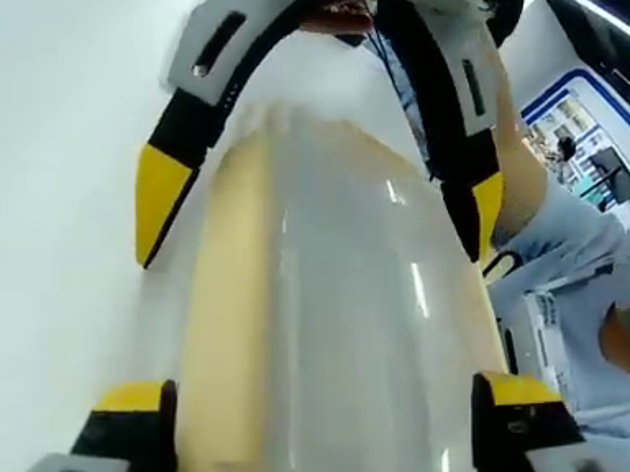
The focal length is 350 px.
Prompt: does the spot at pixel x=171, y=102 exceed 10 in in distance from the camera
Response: No

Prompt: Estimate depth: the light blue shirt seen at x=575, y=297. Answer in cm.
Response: 31.7

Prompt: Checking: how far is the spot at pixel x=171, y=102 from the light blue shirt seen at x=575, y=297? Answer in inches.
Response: 16.9

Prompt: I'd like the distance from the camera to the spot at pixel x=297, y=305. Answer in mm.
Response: 190

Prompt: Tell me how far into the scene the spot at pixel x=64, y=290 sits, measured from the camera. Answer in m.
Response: 0.116

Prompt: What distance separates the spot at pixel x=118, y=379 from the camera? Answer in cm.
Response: 11.4

